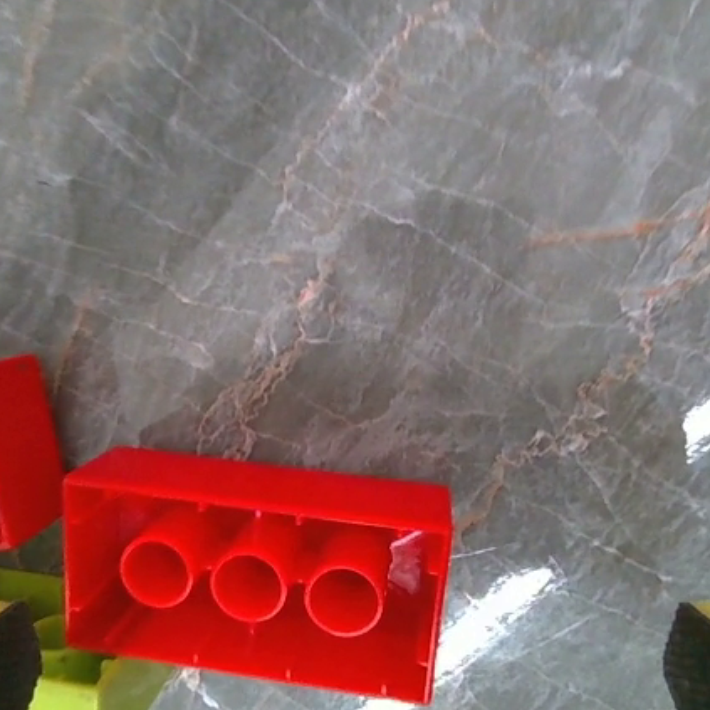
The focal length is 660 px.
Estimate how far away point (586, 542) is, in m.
0.12
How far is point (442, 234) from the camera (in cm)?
11.4
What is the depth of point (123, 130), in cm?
11.8
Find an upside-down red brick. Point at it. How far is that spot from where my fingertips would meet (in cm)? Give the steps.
Where the fingertips would meet: pixel (350, 632), depth ≈ 9.3 cm
Upside-down red brick: pixel (257, 568), depth ≈ 11.5 cm
Ahead = object depth - fingertip depth = 11.5 - 9.3 = 2.2 cm
Right of the fingertips ≈ -1.6 cm
Down from the fingertips ≈ -0.3 cm
Straight-line distance = √(ahead² + right² + down²) = √(2.2² + (-1.6)² + (-0.3)²) = 2.7 cm
